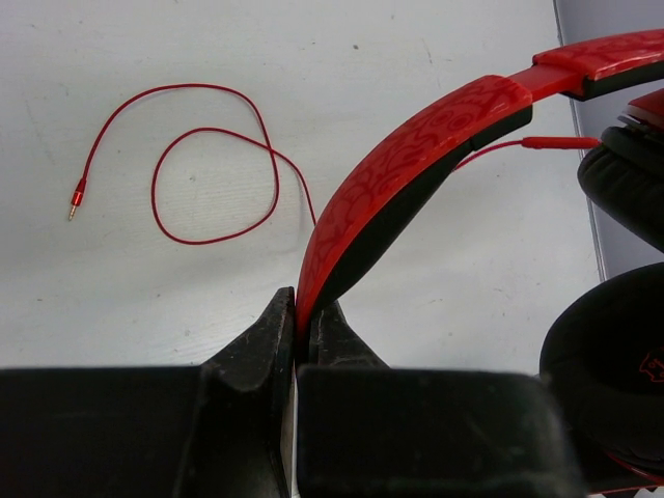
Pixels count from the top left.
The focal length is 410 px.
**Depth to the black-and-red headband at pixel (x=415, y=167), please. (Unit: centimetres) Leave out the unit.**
9.3

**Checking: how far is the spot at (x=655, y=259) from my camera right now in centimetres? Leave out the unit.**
65.6

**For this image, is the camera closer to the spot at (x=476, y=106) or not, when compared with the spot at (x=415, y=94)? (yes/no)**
Yes

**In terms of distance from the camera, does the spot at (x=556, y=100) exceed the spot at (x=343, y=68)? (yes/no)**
Yes

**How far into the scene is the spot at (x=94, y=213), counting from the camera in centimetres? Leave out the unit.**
36.3

